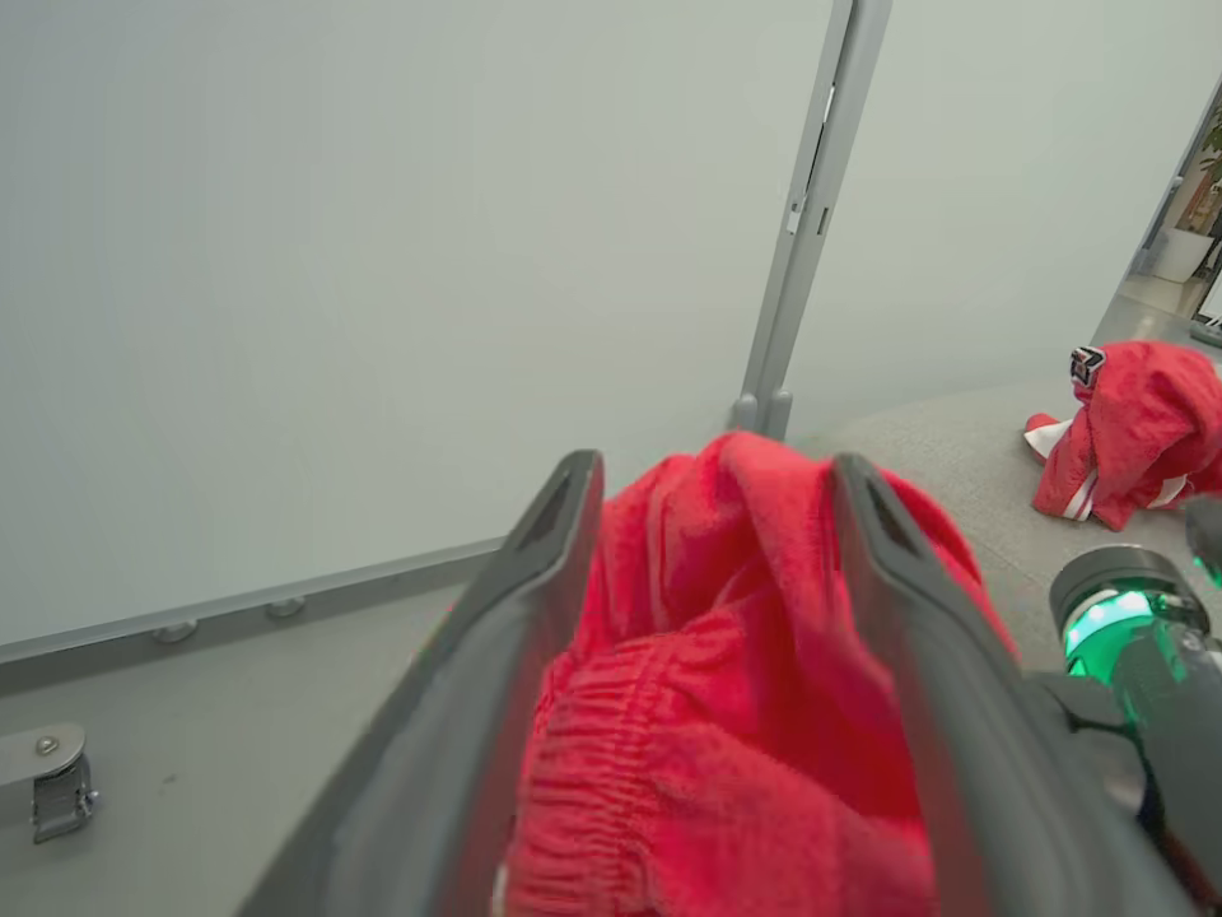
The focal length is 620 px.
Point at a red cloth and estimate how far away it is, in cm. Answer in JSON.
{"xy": [1146, 450], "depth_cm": 44.9}
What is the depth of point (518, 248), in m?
0.596
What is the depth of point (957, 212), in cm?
94.3
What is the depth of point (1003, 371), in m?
1.277
